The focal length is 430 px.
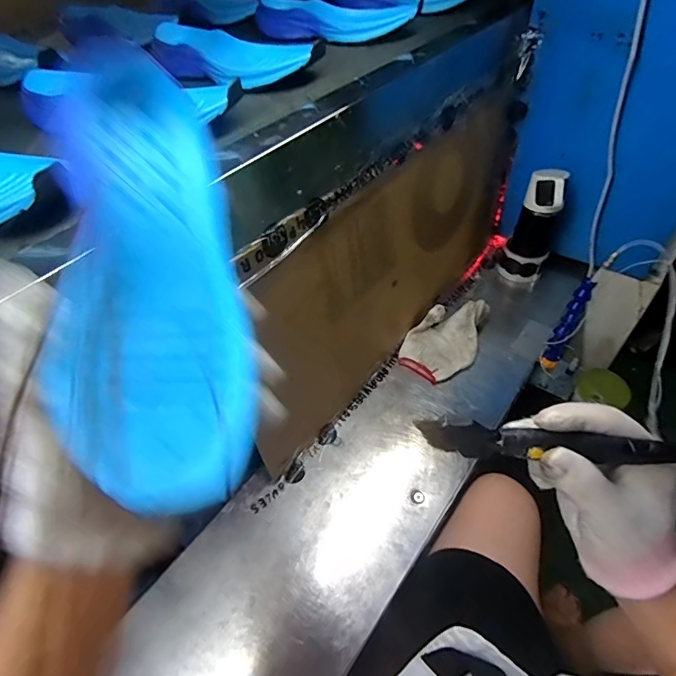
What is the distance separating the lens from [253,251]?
39.7 cm

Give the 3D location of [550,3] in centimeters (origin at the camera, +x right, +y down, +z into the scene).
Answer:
(30.5, -48.1, 63.2)

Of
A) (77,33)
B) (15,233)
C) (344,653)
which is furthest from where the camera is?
(77,33)

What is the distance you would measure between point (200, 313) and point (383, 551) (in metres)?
0.42

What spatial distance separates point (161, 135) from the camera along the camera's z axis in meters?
0.25

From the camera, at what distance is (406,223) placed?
0.62 metres

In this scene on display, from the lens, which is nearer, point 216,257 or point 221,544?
point 216,257

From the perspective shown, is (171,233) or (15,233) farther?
(15,233)

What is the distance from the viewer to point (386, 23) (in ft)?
1.84

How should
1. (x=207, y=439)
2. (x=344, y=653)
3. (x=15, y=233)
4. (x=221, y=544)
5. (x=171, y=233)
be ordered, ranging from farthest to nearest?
(x=221, y=544), (x=344, y=653), (x=15, y=233), (x=171, y=233), (x=207, y=439)

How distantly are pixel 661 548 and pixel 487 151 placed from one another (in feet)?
2.10

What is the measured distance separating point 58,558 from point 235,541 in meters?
0.37

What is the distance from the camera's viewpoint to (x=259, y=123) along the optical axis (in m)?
0.42

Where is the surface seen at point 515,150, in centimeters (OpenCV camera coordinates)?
(31.7, -33.5, 78.3)

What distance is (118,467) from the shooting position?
0.577 ft

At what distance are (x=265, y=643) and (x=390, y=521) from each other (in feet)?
0.64

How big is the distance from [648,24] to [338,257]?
54.2cm

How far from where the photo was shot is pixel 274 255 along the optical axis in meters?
0.42

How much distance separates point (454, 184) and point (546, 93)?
0.731 feet

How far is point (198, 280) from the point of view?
236 millimetres

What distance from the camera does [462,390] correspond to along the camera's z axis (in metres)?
0.68

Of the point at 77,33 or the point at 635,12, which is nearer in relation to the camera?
the point at 635,12

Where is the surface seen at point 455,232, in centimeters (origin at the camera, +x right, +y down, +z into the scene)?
(20.2, -18.2, 75.2)
